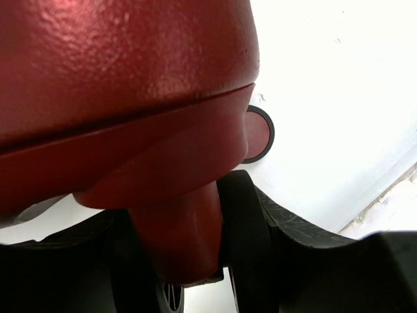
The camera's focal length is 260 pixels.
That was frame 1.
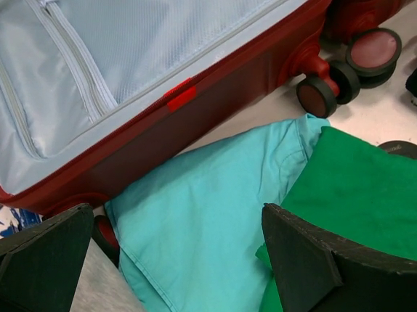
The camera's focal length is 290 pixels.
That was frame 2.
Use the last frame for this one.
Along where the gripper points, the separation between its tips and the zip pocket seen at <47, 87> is 23.2 centimetres.
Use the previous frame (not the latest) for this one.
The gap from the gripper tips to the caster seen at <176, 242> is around 6.3 centimetres.
